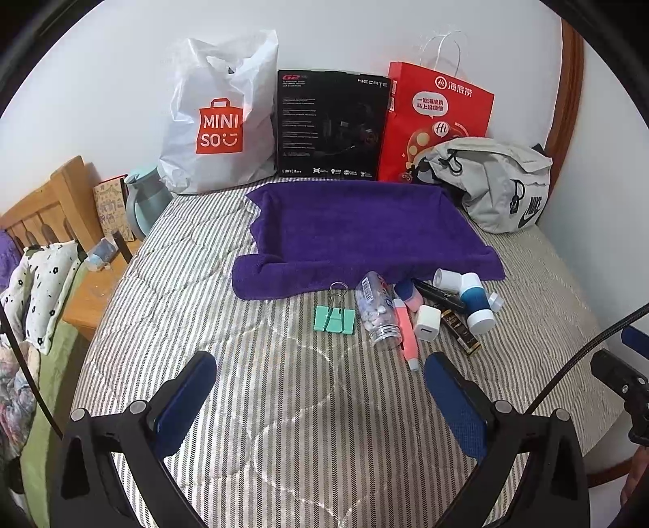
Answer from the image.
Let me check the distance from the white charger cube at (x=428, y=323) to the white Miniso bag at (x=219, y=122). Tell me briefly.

The distance is about 43.6 centimetres.

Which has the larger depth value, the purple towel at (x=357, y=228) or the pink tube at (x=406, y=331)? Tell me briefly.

The purple towel sits farther back.

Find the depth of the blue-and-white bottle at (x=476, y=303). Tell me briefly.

The blue-and-white bottle at (x=476, y=303) sits about 25.9 centimetres away.

